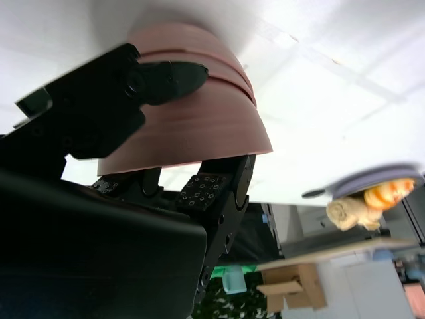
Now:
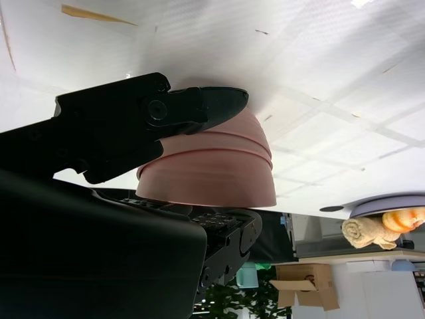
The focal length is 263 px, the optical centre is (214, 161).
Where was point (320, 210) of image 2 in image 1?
[302, 196]
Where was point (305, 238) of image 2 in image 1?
[287, 238]
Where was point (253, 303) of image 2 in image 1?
[242, 315]
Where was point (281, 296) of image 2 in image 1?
[270, 302]
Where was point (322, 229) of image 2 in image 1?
[303, 227]
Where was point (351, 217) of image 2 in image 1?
[334, 199]
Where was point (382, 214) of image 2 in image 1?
[363, 192]
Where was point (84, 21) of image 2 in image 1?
out of view
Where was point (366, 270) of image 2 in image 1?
[349, 264]
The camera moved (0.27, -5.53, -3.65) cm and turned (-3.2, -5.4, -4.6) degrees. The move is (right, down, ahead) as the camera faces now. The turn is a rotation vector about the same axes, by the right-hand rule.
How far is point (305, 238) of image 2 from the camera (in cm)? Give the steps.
Same point in image 1: (287, 238)
Lens distortion: small
Without the rotation = (287, 238) rotated by (3.2, 5.4, 4.6) degrees = (307, 231)
Parallax in y = 231 − 238 = -7 px, too small to triangulate
Depth by eye ≈ 186.5 cm
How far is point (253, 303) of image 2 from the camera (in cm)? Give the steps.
Same point in image 1: (242, 315)
Lens distortion: small
Without the rotation = (242, 315) rotated by (3.2, 5.4, 4.6) degrees = (254, 300)
Parallax in y = 300 − 303 = -3 px, too small to triangulate
Depth by eye ≈ 335.1 cm
